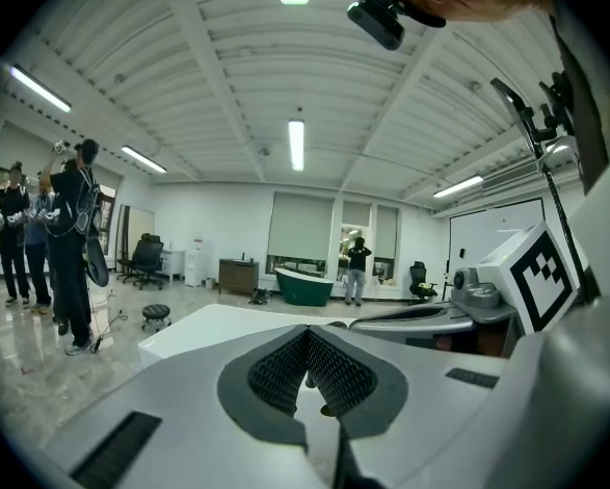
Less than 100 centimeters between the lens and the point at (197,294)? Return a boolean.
False
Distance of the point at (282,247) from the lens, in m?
The point at (282,247) sits about 3.846 meters away.
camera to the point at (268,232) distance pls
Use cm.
About 378.3 centimeters.
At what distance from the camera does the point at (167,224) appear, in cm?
The point at (167,224) sits about 358.7 centimeters away.
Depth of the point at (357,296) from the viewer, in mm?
About 3279 millimeters from the camera.
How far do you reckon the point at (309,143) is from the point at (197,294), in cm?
Around 347.8 centimeters, point to point.
